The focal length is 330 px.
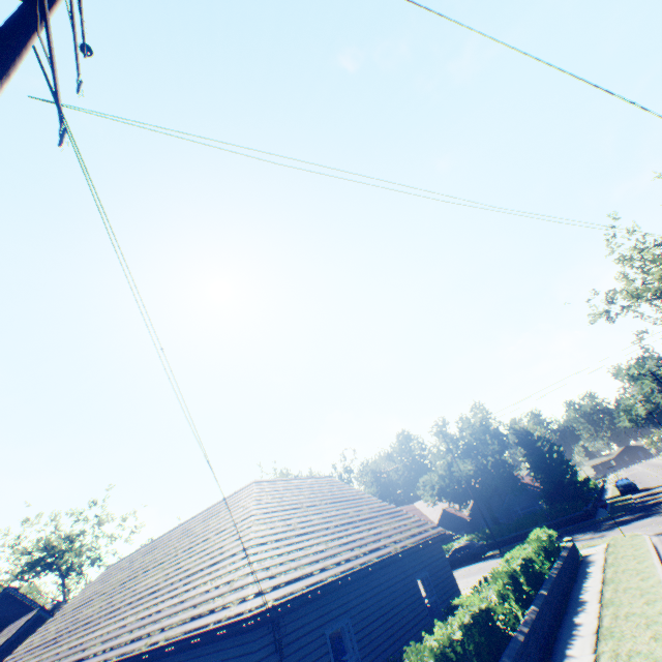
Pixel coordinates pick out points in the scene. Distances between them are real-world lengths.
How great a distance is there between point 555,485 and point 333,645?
98.5 ft

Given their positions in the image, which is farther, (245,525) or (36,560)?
(36,560)

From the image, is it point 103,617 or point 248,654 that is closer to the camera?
point 248,654

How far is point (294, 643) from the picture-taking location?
739 centimetres

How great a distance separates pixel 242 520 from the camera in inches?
463

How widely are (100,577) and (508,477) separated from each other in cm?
3535

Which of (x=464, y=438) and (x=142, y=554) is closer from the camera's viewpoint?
(x=142, y=554)

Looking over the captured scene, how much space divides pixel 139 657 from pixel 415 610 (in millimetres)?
8096

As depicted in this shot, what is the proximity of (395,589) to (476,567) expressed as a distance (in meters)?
23.2

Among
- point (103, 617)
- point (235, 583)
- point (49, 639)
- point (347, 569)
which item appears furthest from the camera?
point (49, 639)

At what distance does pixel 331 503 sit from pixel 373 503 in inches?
104

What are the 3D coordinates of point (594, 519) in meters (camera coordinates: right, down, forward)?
(23.16, 16.61, 29.12)

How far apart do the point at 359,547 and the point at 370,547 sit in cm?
47

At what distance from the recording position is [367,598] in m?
9.66

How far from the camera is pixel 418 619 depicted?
35.1 ft

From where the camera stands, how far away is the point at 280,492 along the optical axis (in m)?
14.5

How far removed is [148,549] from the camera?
1780 cm

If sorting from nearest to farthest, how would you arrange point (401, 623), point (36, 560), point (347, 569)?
point (347, 569), point (401, 623), point (36, 560)

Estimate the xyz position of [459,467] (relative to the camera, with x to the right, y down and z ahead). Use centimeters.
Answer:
(1397, 1476, 3591)

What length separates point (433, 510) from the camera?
165 ft

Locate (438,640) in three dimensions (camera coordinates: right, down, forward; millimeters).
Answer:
(2360, 6829, 7297)

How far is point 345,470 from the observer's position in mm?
52219

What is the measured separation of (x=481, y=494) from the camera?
3619 centimetres
